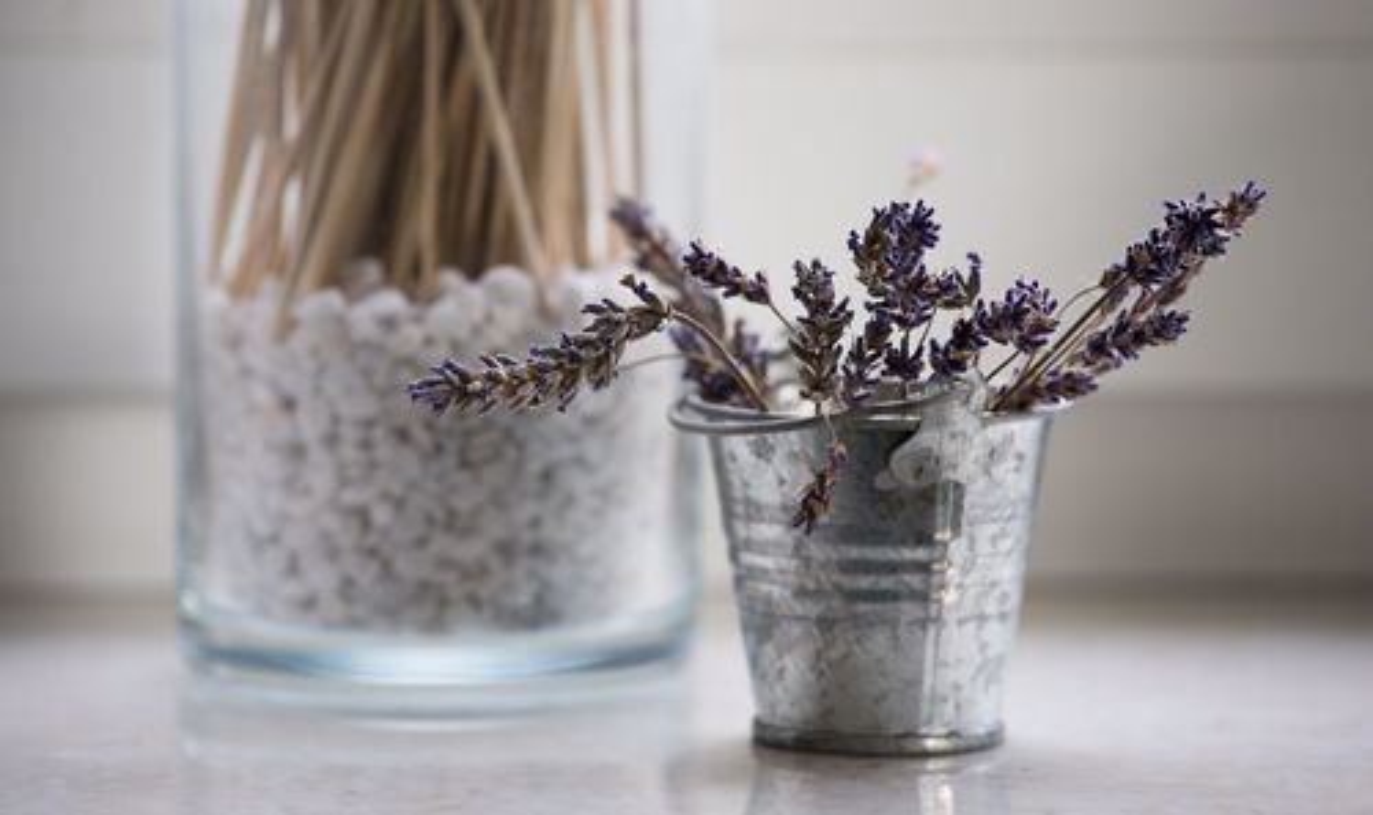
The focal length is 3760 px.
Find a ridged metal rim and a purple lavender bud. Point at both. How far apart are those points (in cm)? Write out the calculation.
Ridged metal rim: at (860, 415), depth ≈ 56.1 cm
Purple lavender bud: at (547, 360), depth ≈ 54.1 cm
Gap across the image ≈ 4.7 cm
Depth gap = 56.1 - 54.1 = 2.0 cm
Straight-line distance = sqrt(gap across the image^2 + depth gap^2) = sqrt(4.7^2 + 2.0^2) = 5.1 cm
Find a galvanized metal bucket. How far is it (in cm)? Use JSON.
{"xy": [877, 569], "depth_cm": 56.9}
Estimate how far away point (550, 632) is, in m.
0.643
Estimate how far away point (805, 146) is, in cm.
77.4
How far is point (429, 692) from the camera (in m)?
0.640
